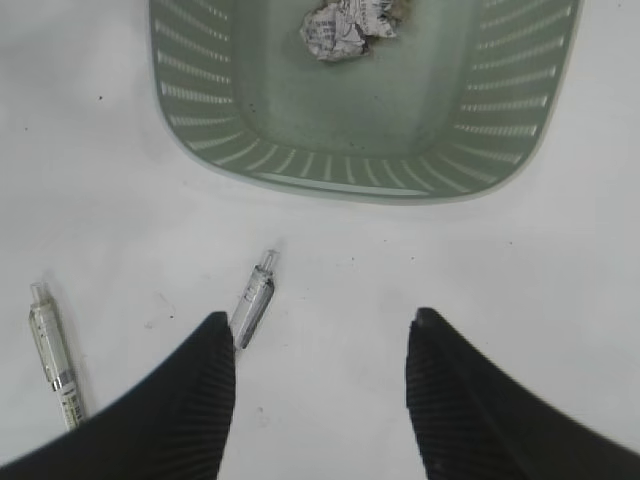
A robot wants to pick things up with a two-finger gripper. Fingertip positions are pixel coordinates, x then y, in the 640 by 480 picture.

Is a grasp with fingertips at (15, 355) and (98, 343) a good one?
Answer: Yes

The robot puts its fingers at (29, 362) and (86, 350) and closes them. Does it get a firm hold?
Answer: Yes

